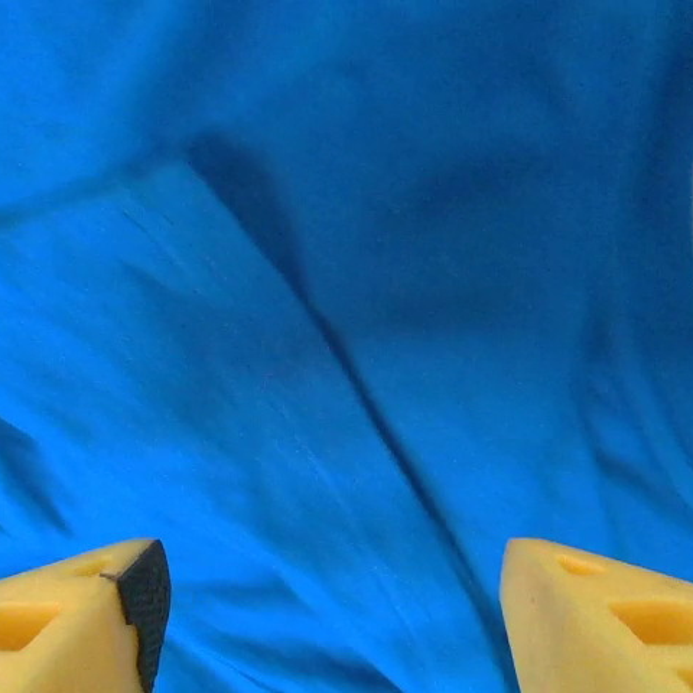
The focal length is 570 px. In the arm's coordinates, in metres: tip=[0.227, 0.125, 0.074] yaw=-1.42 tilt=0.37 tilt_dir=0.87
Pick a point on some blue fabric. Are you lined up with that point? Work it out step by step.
Blue fabric: at (299, 292)
Where the gripper would land: (386, 448)
Error right in the picture ≈ -0.023 m
Error up in the picture ≈ 0.041 m
Picture right, in the arm's axes = (cos(yaw), sin(yaw)) = (cos(-1.42), sin(-1.42)) = (0.150, -0.989)
Picture up, in the arm's axes = (-sin(yaw), cos(yaw)) = (0.989, 0.150)
Move = error right × picture right + error up × picture up = -0.023 × (0.150, -0.989) + 0.041 × (0.989, 0.150) = (0.037, 0.029) m
Target = tip + move = (0.227, 0.125) + (0.037, 0.029) = (0.264, 0.154) m
Length of the move = √(0.037² + 0.029²) = 0.047 m
Lined up (within 0.02 m)? 0.047 ≥ 0.02, so no
